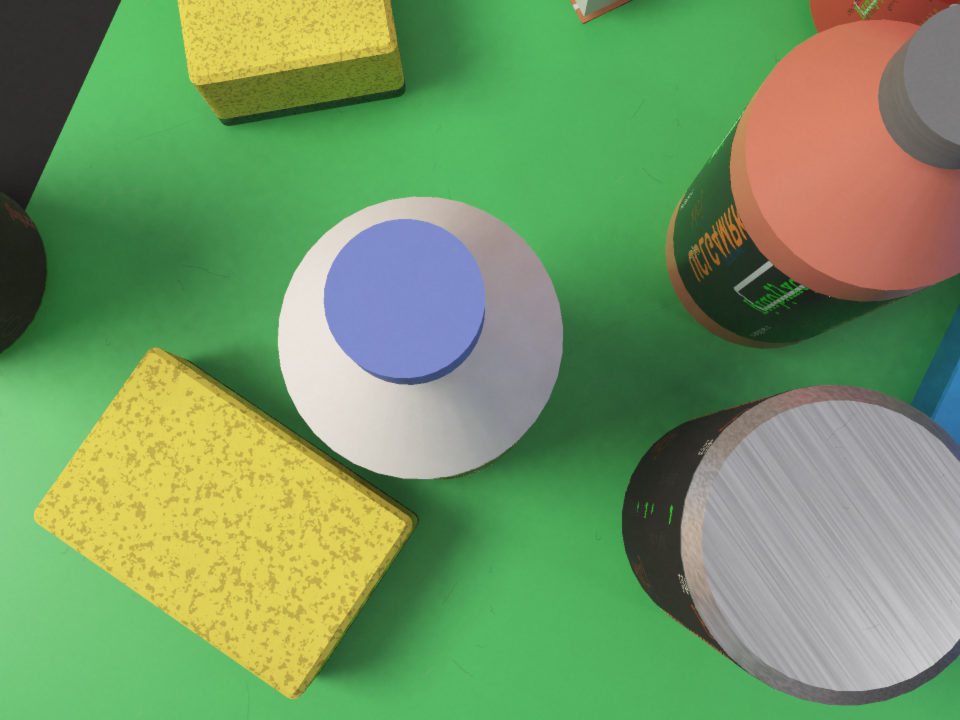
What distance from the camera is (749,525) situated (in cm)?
23.3

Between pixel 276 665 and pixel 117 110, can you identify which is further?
pixel 117 110

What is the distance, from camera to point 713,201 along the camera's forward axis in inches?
11.00

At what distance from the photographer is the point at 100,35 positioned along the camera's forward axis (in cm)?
36.3

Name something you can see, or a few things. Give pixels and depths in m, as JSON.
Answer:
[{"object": "can", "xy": [807, 540], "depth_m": 0.232}]

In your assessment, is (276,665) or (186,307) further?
(186,307)

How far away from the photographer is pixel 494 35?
1.188 feet

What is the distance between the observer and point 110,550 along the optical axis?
0.307 meters

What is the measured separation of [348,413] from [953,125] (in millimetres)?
136

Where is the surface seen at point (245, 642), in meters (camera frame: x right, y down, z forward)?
(-0.071, 0.085, 0.304)

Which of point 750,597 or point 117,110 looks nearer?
point 750,597

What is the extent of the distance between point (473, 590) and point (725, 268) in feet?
0.446

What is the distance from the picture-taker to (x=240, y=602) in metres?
0.305

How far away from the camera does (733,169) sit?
0.257 metres

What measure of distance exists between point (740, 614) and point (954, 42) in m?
0.129

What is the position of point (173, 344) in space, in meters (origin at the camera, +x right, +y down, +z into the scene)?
(-0.106, -0.005, 0.349)

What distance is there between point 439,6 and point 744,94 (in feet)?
0.372

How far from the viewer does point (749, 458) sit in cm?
23.4
